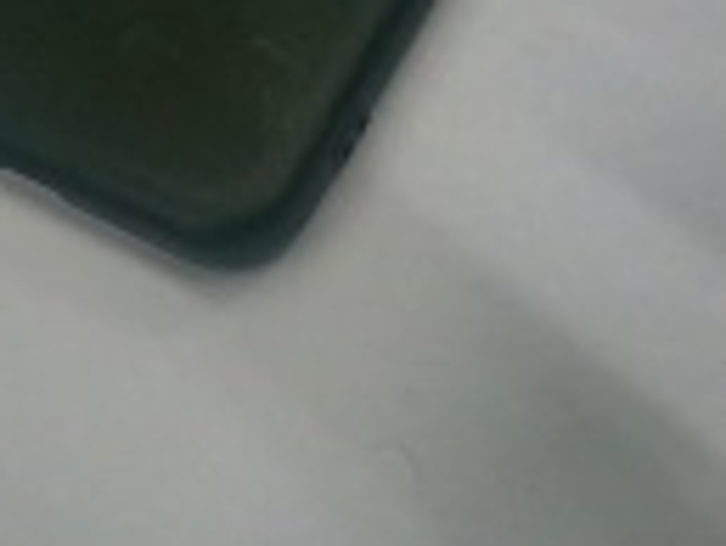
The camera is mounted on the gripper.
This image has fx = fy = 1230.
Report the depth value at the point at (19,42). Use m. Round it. 0.16 meters
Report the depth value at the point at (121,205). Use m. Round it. 0.15 meters
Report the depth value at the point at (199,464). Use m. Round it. 0.14 meters
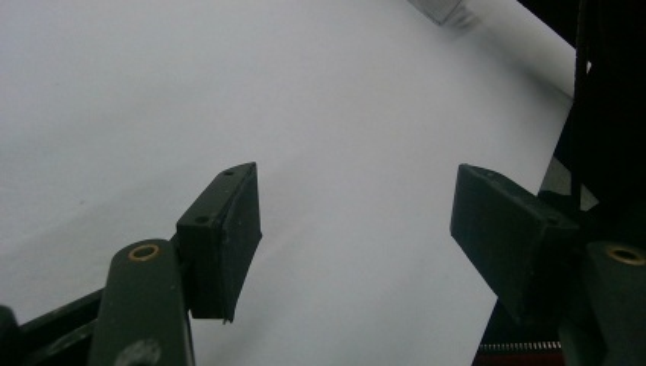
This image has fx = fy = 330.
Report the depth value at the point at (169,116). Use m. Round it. 0.18 meters
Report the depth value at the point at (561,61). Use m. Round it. 0.42 meters
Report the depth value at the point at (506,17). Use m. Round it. 0.42 meters
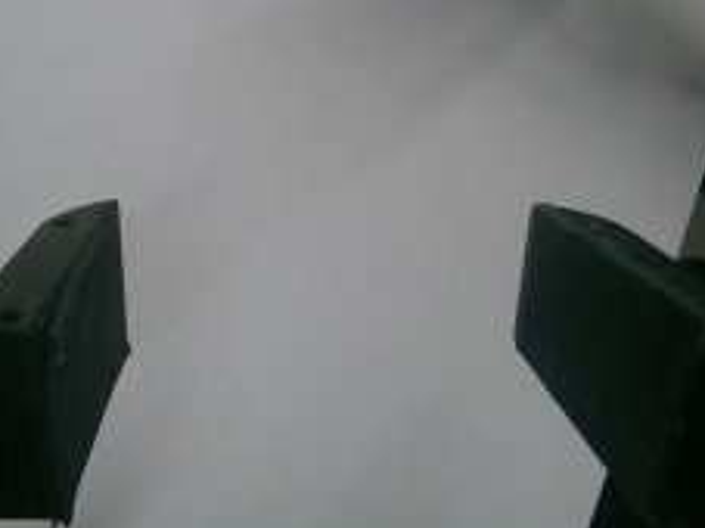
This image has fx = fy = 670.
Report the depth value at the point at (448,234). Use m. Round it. 0.24 meters
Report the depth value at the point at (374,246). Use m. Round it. 0.22 meters
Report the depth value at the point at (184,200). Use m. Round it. 0.19 meters
